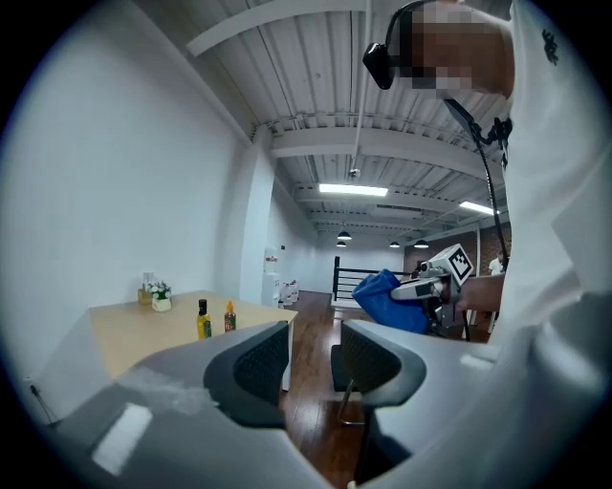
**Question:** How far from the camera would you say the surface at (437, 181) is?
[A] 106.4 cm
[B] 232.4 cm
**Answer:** B

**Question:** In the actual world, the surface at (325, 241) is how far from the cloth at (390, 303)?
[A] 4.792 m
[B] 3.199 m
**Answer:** A

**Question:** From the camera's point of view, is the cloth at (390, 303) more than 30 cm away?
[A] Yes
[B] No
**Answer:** B

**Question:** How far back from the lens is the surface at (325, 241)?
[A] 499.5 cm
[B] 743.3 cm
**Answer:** A

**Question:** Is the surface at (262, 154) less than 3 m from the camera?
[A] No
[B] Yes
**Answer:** B

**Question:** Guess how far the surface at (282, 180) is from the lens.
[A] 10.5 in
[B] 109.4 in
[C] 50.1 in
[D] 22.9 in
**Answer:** B

